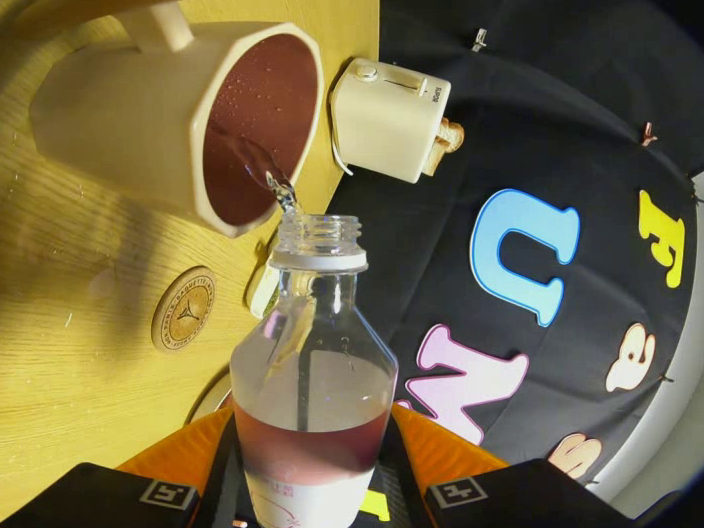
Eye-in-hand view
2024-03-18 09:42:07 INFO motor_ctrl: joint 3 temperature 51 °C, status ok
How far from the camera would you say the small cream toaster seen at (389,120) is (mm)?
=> 406 millimetres
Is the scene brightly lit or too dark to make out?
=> Brightly lit
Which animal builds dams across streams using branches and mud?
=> The beaver
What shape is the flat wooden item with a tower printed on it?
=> It is round, like a disc.
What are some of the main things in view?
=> A bottle, mug, toaster, coaster and colourful letters
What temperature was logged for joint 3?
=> 51 °C
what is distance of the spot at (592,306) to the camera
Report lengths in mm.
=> 704 millimetres
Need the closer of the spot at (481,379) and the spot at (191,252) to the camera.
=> the spot at (191,252)
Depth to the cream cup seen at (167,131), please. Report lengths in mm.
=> 64 millimetres
